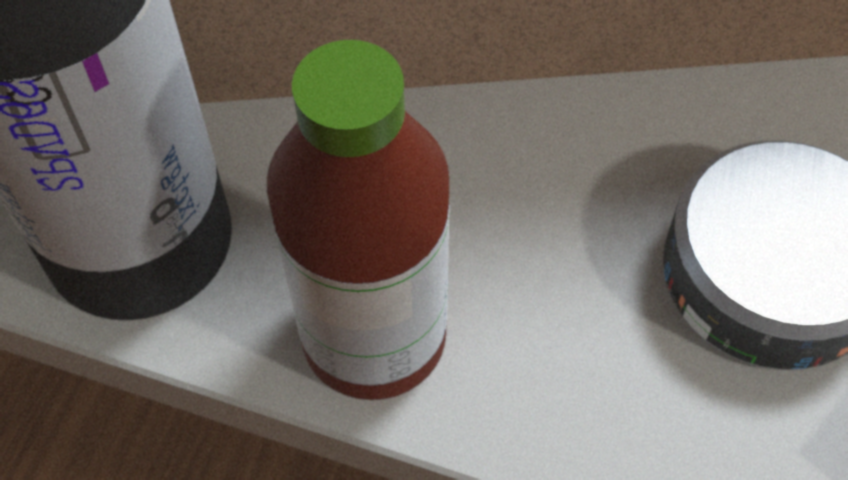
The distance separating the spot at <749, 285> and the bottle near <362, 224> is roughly sixteen centimetres.
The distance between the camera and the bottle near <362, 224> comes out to thirty-four centimetres.
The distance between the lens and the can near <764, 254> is forty-two centimetres.
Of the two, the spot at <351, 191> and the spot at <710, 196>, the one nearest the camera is the spot at <351, 191>.
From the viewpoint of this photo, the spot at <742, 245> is forty-three centimetres away.
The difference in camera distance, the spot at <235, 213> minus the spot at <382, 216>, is fourteen centimetres.
